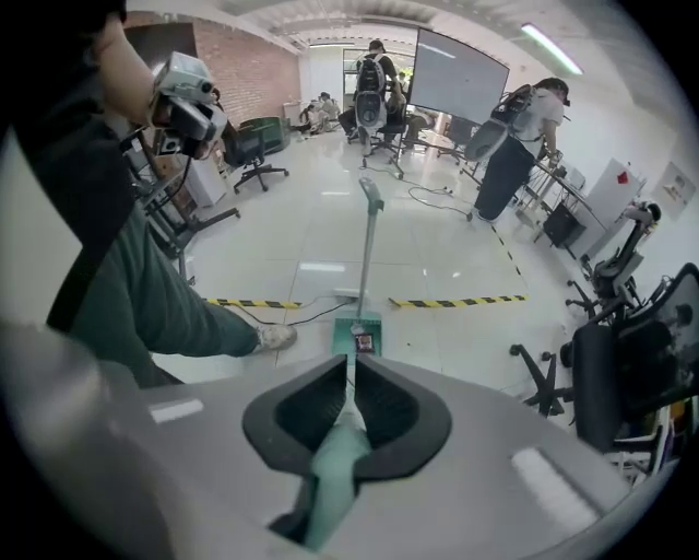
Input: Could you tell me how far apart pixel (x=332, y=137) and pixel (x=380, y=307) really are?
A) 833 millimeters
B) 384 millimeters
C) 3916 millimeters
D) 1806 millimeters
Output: C
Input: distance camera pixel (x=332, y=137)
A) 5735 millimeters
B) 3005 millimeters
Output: B
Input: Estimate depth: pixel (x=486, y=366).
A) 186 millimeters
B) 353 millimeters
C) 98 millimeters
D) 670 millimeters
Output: D
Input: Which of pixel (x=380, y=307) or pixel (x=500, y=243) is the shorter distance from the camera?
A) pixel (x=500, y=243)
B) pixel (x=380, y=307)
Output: B
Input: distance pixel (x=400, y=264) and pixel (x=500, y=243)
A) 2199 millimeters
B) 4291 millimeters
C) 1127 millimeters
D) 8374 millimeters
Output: C
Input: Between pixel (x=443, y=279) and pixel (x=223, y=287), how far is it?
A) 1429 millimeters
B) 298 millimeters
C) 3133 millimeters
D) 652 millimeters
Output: A
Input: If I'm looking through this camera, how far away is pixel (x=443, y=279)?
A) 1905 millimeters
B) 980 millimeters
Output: B
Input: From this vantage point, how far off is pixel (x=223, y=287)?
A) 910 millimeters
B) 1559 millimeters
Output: A
